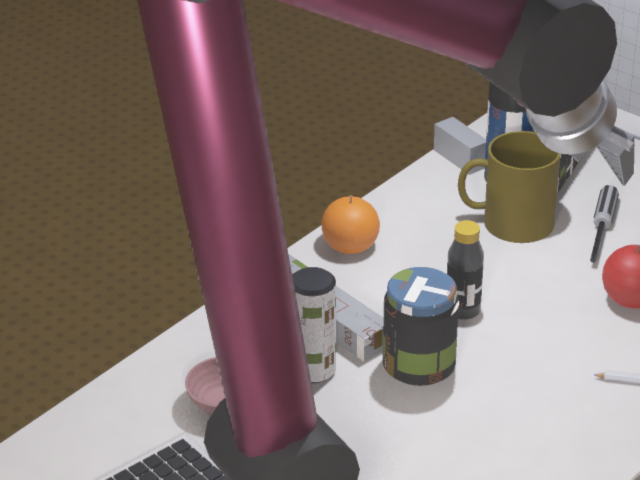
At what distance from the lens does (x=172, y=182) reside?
3.510 m

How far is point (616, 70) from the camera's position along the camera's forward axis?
2474 mm

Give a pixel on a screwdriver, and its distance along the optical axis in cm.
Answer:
(604, 215), 230.2 cm

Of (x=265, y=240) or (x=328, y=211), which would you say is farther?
(x=328, y=211)

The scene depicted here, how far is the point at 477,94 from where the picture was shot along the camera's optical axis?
3.779 meters

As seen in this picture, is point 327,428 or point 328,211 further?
point 328,211

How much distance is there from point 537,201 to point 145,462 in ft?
2.084

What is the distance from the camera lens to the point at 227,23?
1406 mm

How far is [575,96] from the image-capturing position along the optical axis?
5.203 ft

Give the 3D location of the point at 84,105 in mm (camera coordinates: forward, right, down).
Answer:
(3750, -494, -282)

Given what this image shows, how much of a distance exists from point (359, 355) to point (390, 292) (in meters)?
0.117

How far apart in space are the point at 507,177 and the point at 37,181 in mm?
1500

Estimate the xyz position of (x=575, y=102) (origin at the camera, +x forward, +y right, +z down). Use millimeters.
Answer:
(1590, 227, -122)

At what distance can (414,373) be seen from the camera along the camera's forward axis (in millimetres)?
2045

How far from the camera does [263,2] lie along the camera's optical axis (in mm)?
4120

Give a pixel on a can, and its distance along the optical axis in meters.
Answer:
[317,319], 2.009 meters

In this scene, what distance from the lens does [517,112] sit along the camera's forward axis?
2.318 m

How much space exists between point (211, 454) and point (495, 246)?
2.110 ft

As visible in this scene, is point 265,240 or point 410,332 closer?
point 265,240
